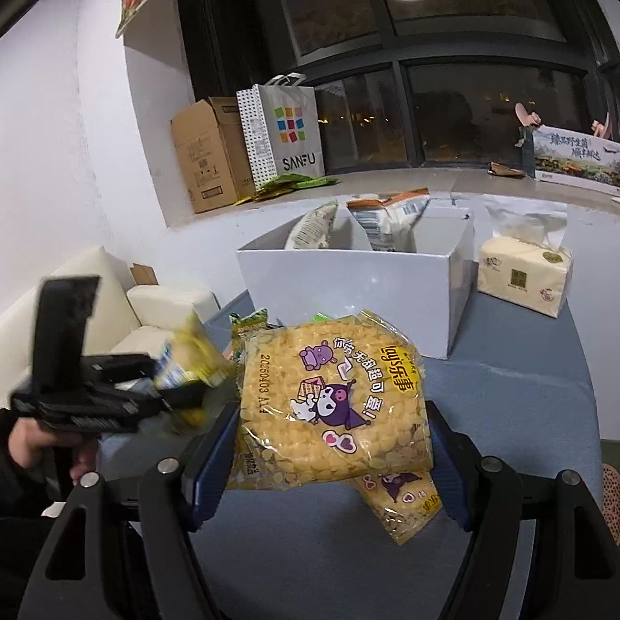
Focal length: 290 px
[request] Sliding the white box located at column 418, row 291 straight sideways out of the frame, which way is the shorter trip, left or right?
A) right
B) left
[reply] A)
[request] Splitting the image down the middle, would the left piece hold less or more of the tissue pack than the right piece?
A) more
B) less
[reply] B)
